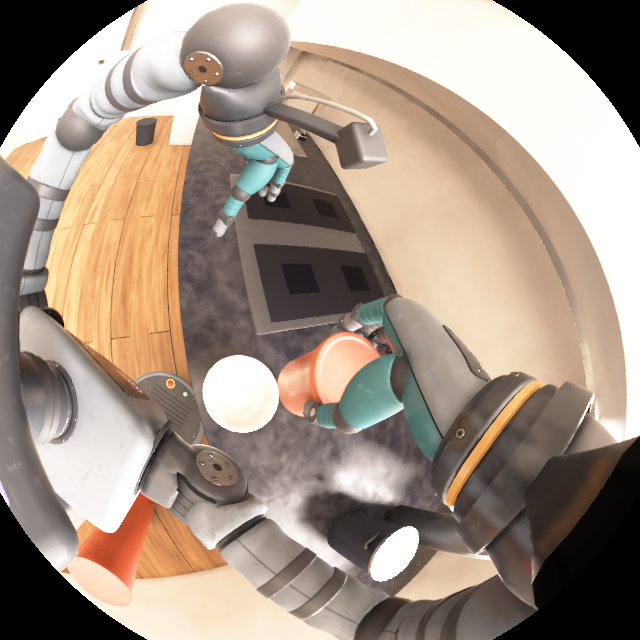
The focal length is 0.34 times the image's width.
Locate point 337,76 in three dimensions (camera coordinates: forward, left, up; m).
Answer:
(0.817, -0.119, 1.661)

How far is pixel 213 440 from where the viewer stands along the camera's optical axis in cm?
36.0

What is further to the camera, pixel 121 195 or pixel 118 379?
pixel 121 195

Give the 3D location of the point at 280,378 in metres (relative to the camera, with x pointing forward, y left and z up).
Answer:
(0.238, 0.045, -0.066)

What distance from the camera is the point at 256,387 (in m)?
0.44

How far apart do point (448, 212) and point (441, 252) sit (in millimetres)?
151

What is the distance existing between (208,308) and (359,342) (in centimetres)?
39.0

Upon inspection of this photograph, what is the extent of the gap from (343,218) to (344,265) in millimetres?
271

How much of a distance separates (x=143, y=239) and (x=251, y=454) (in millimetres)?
1673

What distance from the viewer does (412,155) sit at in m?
0.66

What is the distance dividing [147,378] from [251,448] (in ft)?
2.65

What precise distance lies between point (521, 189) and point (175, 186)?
2377 mm

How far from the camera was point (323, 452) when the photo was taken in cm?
46.8

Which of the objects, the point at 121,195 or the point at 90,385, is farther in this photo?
the point at 121,195

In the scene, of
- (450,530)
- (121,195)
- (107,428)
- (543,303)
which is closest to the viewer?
(107,428)

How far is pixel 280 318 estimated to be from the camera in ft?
1.74

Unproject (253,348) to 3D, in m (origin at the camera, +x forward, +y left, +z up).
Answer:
(0.483, 0.152, -0.065)

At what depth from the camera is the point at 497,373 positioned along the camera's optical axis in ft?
1.77

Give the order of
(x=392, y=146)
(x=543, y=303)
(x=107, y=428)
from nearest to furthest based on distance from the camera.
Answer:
(x=107, y=428), (x=543, y=303), (x=392, y=146)

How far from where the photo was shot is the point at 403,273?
81.8cm

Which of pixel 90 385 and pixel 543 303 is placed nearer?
pixel 90 385

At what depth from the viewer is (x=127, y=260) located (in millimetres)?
1078

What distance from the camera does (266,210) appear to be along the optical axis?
64.4 cm
